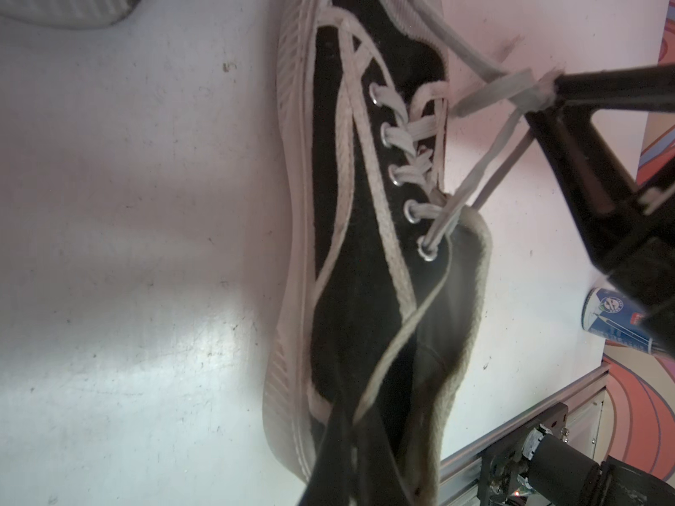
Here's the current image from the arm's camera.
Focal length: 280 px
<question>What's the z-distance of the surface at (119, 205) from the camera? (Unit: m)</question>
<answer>0.114</answer>
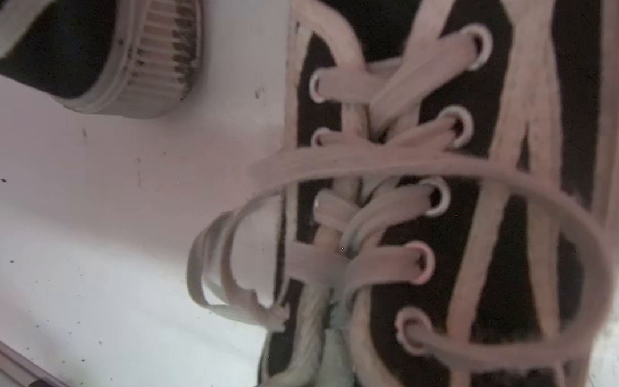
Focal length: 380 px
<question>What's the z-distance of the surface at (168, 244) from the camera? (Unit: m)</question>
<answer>0.258</answer>
